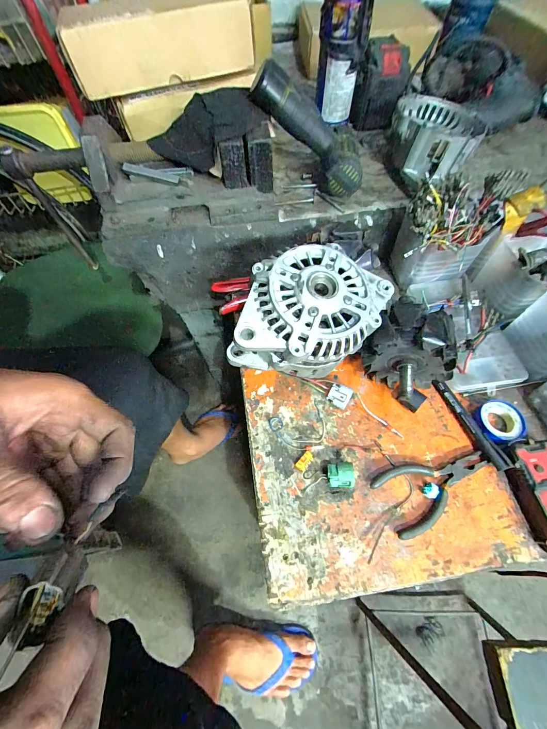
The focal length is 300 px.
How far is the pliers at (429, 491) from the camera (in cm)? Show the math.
Edges: (370, 487), (487, 464)
Physical size across the view ~ 13.2 cm
Size in pixels = sqrt((487 - 370)**2 + (487 - 464)**2) = 119 px
Distance from the camera = focal length * physical size / size in pixels = 300 * 13.2 / 119 = 33.3 cm
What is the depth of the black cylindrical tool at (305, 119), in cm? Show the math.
Edges: (260, 67), (357, 189)
Physical size across the view ~ 21.9 cm
Size in pixels = sqrt((357 - 260)**2 + (189 - 67)**2) = 156 px
Distance from the camera = focal length * physical size / size in pixels = 300 * 21.9 / 156 = 42.1 cm
